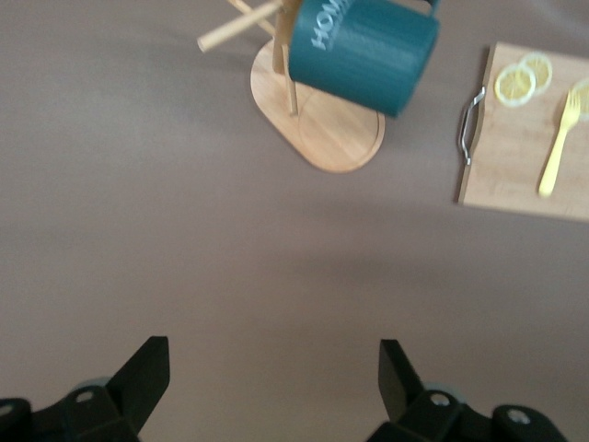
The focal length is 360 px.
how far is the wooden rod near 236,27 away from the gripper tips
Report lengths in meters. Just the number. 0.24
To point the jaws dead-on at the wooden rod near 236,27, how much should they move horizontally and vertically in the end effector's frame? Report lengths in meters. left: 0.04, then up: 0.20
